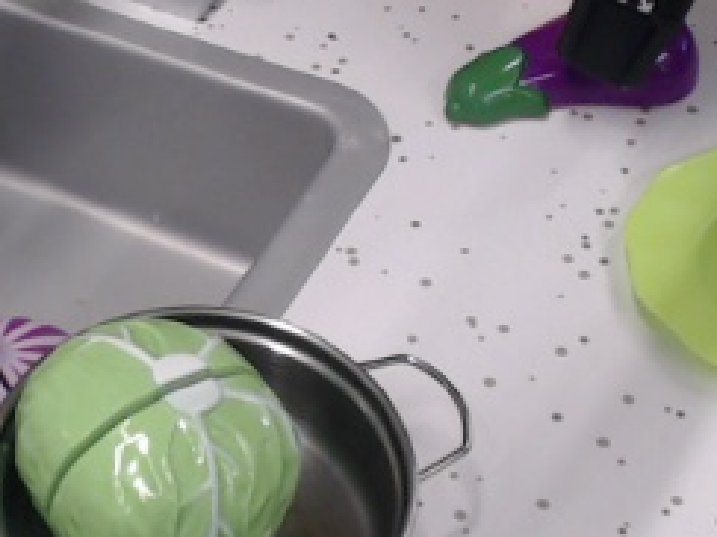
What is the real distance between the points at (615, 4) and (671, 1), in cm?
2.0
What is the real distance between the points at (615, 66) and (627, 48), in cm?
0.7
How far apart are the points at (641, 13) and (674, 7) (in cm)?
0.9
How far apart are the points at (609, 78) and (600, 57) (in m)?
0.007
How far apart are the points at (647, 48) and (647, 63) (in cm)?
0.5
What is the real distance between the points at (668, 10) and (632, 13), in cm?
1.6
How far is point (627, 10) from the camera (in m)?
0.498
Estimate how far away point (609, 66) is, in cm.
51.0
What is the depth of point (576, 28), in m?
0.500
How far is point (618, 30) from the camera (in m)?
0.503
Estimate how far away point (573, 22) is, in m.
0.500
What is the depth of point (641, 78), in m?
0.504
